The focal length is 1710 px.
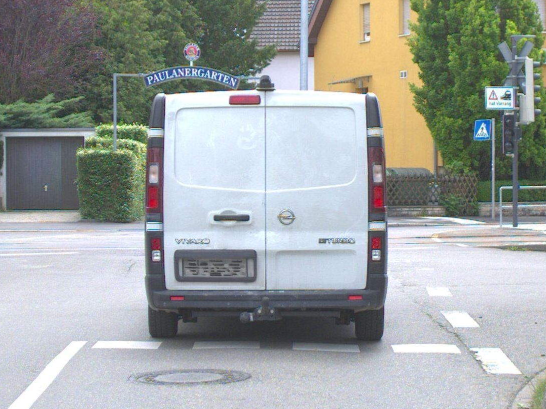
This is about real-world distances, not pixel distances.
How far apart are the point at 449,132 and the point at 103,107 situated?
13.1 m

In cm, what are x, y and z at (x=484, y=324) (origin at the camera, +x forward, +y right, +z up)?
(1496, 184, -104)

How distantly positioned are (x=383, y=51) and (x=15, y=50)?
510 inches

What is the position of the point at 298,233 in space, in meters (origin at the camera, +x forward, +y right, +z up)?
(12.39, 0.18, -0.21)

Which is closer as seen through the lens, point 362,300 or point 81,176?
point 362,300

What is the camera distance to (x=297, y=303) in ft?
40.3

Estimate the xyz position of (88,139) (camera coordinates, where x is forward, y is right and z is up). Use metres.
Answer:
(51.22, -5.52, 1.95)

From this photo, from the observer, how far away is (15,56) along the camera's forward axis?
52.8 meters

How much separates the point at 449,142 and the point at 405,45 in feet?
14.6

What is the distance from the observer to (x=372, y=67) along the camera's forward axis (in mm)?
58803

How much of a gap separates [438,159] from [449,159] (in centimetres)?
80

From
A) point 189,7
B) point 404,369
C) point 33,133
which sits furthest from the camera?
point 189,7

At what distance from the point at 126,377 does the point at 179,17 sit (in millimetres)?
50606

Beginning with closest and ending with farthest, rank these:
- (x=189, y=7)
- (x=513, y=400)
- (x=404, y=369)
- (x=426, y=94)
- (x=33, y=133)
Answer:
(x=513, y=400) < (x=404, y=369) < (x=33, y=133) < (x=426, y=94) < (x=189, y=7)

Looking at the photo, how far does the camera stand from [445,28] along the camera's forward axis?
52.0 meters

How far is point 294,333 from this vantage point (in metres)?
14.2

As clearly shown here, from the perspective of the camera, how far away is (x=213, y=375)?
11.4 metres

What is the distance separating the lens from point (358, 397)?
10677 mm

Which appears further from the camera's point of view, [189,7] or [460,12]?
[189,7]

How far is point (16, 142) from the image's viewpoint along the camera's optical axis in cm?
5074

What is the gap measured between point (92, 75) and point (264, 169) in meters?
48.5

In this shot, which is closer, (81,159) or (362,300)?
(362,300)

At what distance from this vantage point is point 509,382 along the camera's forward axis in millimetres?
11282
